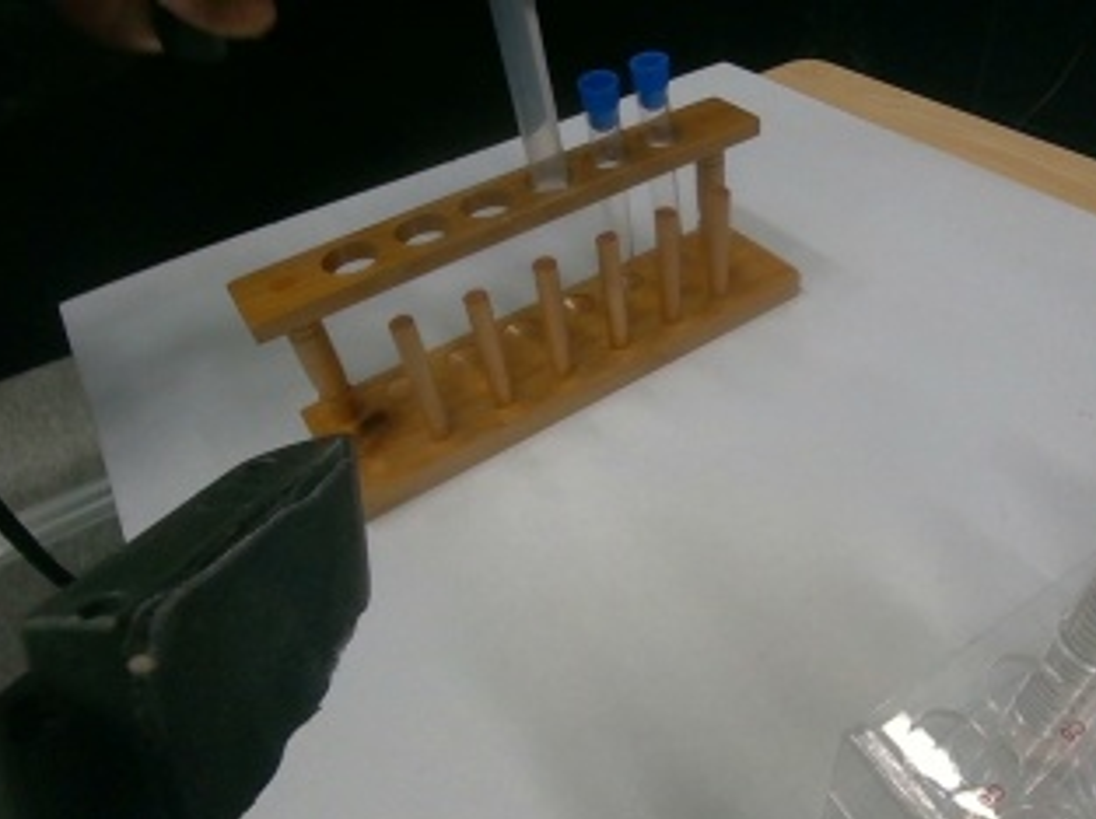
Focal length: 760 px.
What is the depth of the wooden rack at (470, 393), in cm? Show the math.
Actual size ≈ 19.5 cm
Opposite edges: (318, 391), (725, 187)
Size in the image = √((725 − 318)² + (391 − 187)²) = 455 px
Distance = focal length × actual size / size in the image = 760 × 19.5 / 455 = 32.6 cm
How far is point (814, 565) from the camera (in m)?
0.280
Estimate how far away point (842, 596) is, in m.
0.270
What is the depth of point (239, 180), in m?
1.035
